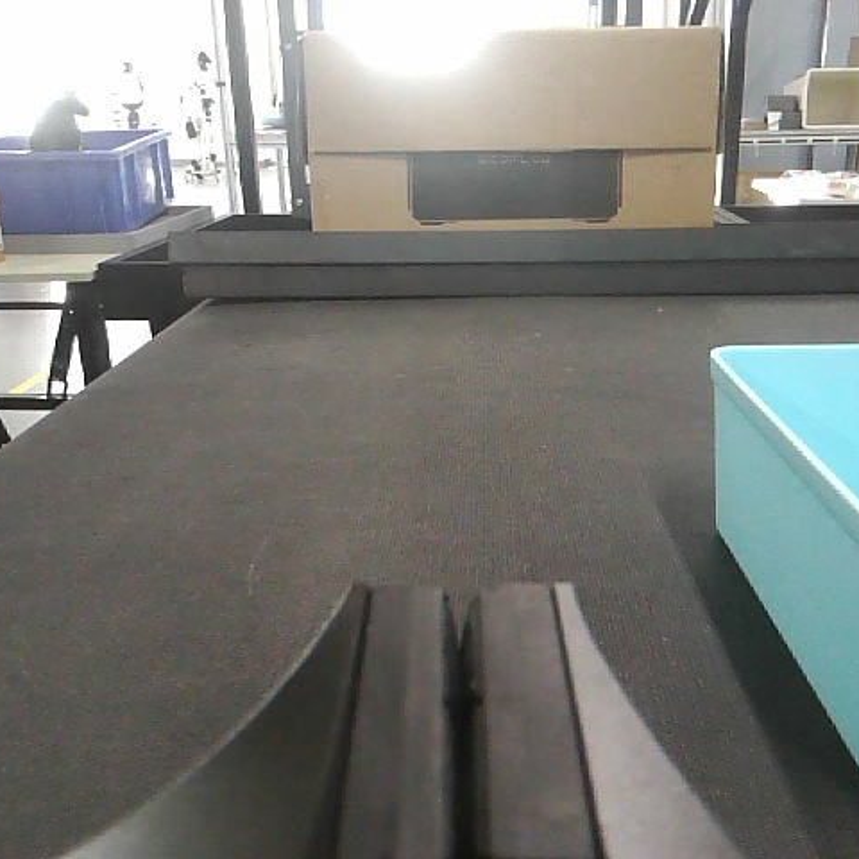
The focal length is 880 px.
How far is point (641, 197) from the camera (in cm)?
111.6
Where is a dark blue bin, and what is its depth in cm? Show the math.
Pixel: (61, 179)
Endpoints: (49, 148), (51, 234)
Size in the image = √((51 - 49)² + (234 - 148)²) = 86 px
True size ≈ 16.6 cm
Distance from the camera = focal length × true size / size in the image = 880 × 16.6 / 86 = 169.9 cm
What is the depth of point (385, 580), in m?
0.442
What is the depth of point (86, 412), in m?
0.715
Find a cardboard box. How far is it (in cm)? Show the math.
Pixel: (509, 126)
Endpoints: (309, 131), (717, 127)
Size in the image = √((717 - 309)² + (131 - 127)²) = 408 px
True size ≈ 50.7 cm
Distance from the camera = focal length × true size / size in the image = 880 × 50.7 / 408 = 109.4 cm
